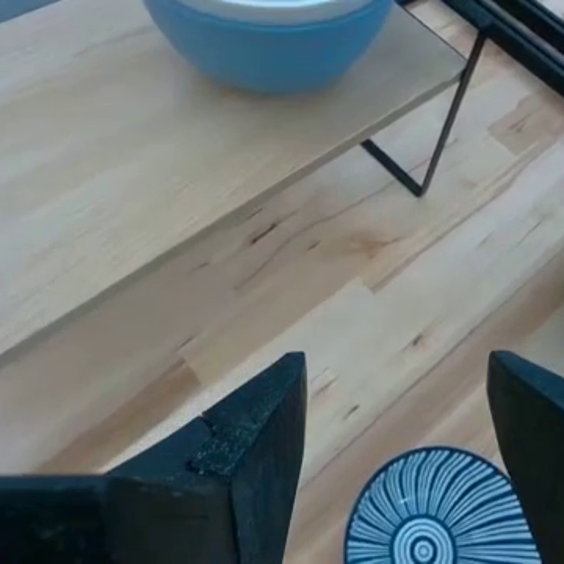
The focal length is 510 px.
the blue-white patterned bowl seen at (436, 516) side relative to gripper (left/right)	right
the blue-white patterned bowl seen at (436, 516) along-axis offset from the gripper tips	0.179 m
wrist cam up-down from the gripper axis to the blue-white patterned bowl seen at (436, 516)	down: 0.213 m
